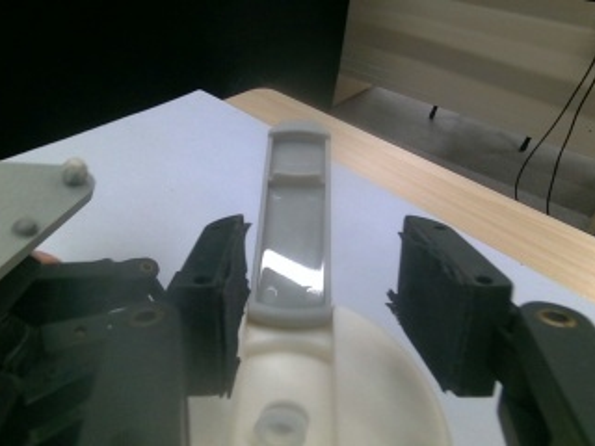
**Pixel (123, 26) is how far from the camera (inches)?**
approximately 27.3 in

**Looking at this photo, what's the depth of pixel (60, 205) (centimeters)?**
approximately 8.5 cm

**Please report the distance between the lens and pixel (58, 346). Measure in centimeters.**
approximately 11.8 cm

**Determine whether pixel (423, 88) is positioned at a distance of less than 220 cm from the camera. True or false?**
true

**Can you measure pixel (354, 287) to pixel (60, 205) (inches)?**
approximately 8.3 in

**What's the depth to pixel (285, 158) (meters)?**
approximately 0.156 m

